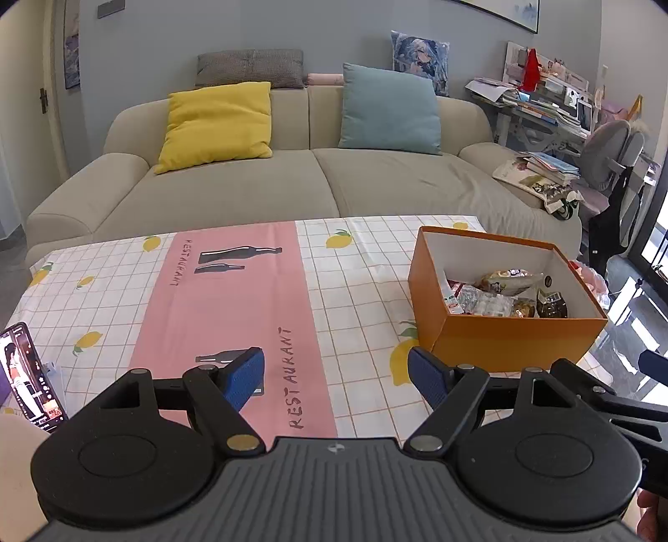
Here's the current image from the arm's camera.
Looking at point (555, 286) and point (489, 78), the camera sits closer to point (555, 286).
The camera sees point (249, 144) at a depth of 40.0 inches.
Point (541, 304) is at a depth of 17.4 inches.
